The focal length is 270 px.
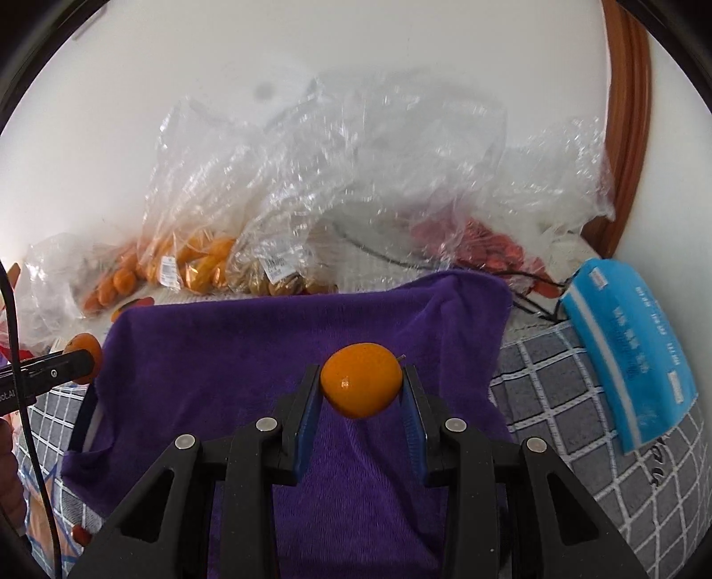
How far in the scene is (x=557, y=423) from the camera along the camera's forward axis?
14.4 centimetres

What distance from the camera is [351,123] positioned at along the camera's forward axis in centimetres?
18.6

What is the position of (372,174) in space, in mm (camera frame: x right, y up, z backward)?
(8, 92, -182)

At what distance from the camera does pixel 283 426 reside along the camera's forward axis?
0.245 feet

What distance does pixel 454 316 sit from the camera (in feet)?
0.60

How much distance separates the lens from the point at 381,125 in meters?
0.17

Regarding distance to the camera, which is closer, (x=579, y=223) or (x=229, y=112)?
(x=229, y=112)

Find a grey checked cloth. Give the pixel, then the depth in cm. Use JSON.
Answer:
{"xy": [579, 401], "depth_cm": 14.6}

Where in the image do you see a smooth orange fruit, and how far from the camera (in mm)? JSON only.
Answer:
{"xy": [362, 385], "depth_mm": 101}

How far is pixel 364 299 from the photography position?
20.7 cm

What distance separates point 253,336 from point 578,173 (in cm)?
36.9

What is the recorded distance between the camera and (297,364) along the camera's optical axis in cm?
20.4

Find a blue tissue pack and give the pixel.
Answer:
[632, 348]

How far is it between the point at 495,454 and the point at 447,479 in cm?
1.6

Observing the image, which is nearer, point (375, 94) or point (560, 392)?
point (560, 392)

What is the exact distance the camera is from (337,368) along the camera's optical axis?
0.347 feet

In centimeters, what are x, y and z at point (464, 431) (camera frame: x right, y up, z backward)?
(3.1, -3.8, -7.1)

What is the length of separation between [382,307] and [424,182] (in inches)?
3.79

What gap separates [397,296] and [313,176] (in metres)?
0.12
